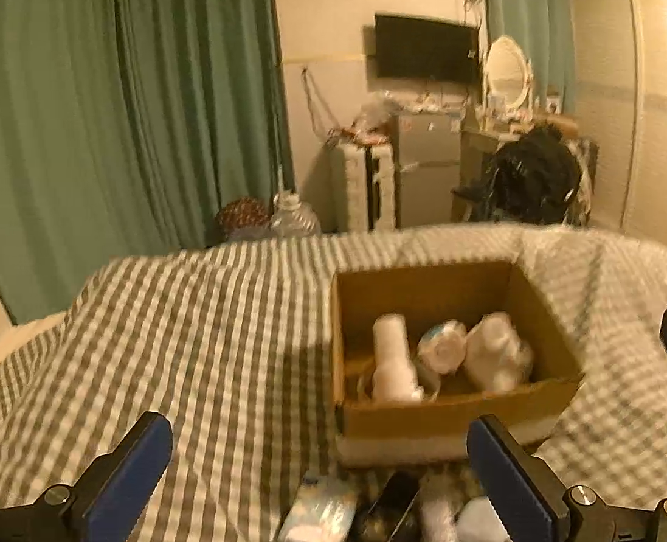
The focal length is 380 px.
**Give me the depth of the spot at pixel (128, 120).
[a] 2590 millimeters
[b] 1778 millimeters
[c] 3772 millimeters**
b

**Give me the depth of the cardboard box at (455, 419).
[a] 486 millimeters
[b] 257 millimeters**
b

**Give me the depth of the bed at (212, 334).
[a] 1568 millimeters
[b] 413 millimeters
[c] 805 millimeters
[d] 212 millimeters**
b

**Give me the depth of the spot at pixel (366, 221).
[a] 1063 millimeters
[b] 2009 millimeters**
b

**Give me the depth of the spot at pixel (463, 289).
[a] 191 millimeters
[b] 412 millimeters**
b

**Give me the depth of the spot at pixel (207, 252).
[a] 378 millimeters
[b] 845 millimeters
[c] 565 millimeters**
c

